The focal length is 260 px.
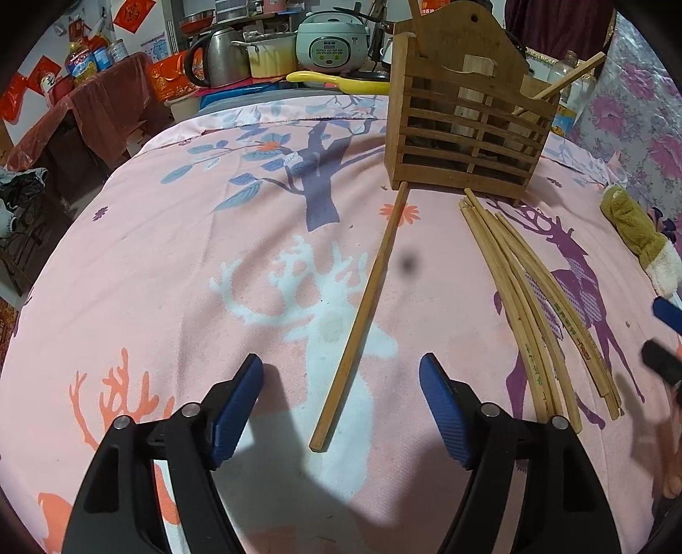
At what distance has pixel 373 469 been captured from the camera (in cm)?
9.4

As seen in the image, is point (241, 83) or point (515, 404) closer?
point (515, 404)

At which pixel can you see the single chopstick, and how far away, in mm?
[362, 311], 139 mm

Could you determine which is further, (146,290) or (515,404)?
(146,290)

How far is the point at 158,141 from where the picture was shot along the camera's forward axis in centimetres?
31.1

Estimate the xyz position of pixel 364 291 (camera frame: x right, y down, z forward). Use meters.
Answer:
(0.012, 0.001, 0.147)

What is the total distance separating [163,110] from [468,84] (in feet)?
7.02

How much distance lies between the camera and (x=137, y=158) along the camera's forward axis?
11.10 inches

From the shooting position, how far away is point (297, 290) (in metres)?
0.14

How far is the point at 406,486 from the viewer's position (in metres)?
0.09

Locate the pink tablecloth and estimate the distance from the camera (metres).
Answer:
(171, 264), 0.154 metres

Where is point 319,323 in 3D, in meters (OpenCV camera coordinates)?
(-0.012, 0.017, 0.135)

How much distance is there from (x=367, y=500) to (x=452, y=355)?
84mm

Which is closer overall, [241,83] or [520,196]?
[520,196]

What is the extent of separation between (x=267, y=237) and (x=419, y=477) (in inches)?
6.46

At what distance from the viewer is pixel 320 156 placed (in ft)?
0.73

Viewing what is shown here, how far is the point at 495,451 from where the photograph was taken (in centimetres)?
5.3

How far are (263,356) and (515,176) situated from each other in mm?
264

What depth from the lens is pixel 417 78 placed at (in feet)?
0.45
